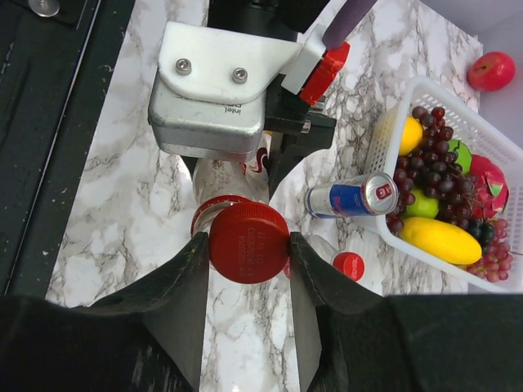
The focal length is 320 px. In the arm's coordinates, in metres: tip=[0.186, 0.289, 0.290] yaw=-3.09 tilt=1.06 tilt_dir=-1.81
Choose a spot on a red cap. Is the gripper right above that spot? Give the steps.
Red cap: at (249, 236)
Going straight down, the gripper lands at: (250, 240)
Error right in the picture ≈ -0.004 m
Error up in the picture ≈ 0.002 m
Picture right, in the arm's axes = (cos(yaw), sin(yaw)) = (cos(-3.09), sin(-3.09)) = (-0.999, -0.052)
Picture up, in the arm's axes = (-sin(yaw), cos(yaw)) = (0.052, -0.999)
Move = error right × picture right + error up × picture up = -0.004 × (-0.999, -0.052) + 0.002 × (0.052, -0.999) = (0.004, -0.002) m
Goal = tip + move = (0.186, 0.289) + (0.004, -0.002) = (0.190, 0.287) m
Length of the move = √(0.004² + (-0.002)²) = 0.004 m
Lined up (within 0.02 m)? 0.004 < 0.02, so yes
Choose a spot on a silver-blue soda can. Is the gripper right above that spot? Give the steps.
Silver-blue soda can: at (368, 193)
Going straight down, the gripper lands at: (250, 240)
Error right in the picture ≈ 0.213 m
Error up in the picture ≈ 0.048 m
Picture right, in the arm's axes = (cos(yaw), sin(yaw)) = (cos(-3.09), sin(-3.09)) = (-0.999, -0.052)
Picture up, in the arm's axes = (-sin(yaw), cos(yaw)) = (0.052, -0.999)
Move = error right × picture right + error up × picture up = 0.213 × (-0.999, -0.052) + 0.048 × (0.052, -0.999) = (-0.210, -0.059) m
Goal = tip + move = (0.186, 0.289) + (-0.210, -0.059) = (-0.024, 0.230) m
Length of the move = √((-0.210)² + (-0.059)²) = 0.218 m
Lined up (within 0.02 m)? 0.218 ≥ 0.02, so no
